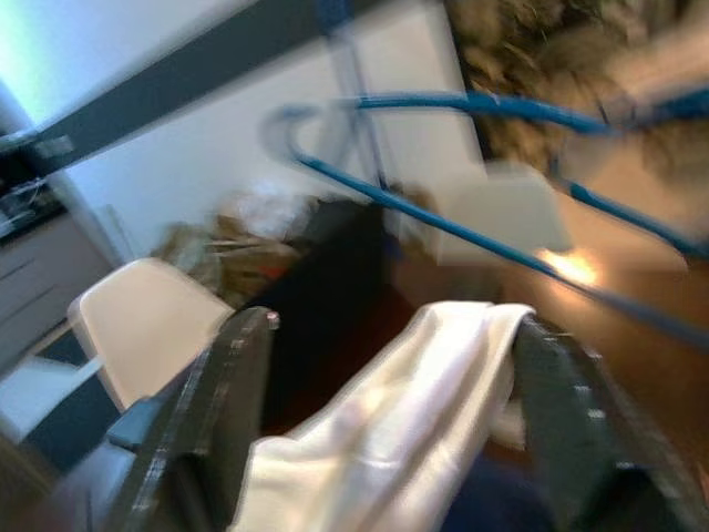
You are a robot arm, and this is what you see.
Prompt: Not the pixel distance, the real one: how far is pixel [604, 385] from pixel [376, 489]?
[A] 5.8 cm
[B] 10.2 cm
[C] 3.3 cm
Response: [A] 5.8 cm

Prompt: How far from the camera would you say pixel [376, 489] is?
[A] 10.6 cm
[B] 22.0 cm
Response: [A] 10.6 cm

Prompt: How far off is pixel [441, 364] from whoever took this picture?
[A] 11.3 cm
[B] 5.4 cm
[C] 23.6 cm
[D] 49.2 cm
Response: [A] 11.3 cm

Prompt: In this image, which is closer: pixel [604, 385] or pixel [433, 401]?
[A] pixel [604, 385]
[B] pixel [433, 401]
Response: [A] pixel [604, 385]

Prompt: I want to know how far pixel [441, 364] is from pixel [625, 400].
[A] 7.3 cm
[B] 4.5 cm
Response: [B] 4.5 cm

